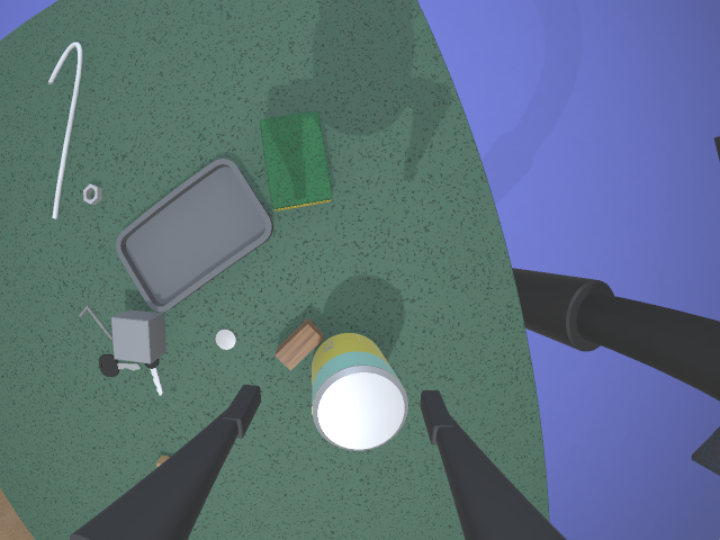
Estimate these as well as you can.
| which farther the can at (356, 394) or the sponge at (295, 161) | The sponge. |
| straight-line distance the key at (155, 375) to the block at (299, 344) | 16.8cm. |
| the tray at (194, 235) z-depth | 34.1cm. |
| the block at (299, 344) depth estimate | 33.7cm. |
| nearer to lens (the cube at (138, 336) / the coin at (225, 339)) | The cube. |
